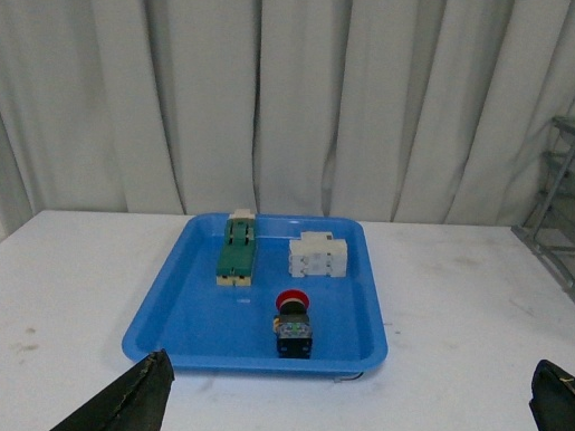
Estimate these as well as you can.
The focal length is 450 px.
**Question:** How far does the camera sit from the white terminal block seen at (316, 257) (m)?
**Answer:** 0.582 m

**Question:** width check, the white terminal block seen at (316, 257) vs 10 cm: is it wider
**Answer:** nope

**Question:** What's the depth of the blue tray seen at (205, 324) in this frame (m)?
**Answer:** 0.506 m

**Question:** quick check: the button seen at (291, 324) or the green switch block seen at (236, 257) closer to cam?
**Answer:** the button

